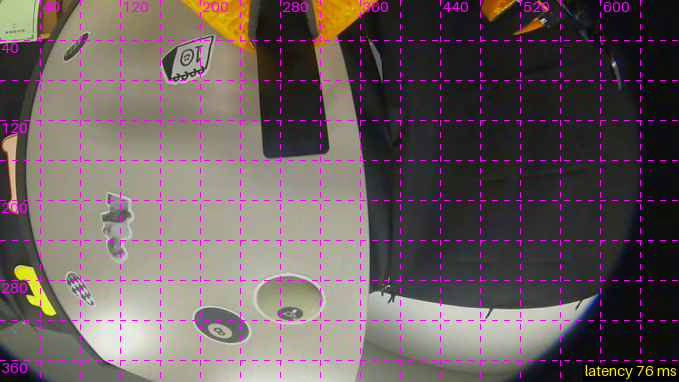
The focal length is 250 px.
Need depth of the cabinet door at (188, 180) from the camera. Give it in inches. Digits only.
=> 5.1
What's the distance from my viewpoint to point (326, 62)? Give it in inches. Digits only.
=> 5.1
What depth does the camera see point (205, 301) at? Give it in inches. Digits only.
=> 5.6
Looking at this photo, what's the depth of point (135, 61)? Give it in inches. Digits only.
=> 4.2
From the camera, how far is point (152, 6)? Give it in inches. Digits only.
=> 3.8
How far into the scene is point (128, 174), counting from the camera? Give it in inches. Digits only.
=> 4.7
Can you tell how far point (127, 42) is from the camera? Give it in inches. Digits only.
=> 3.9
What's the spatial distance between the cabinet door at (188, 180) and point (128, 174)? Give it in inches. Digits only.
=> 1.8
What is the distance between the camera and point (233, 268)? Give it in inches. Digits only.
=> 5.6
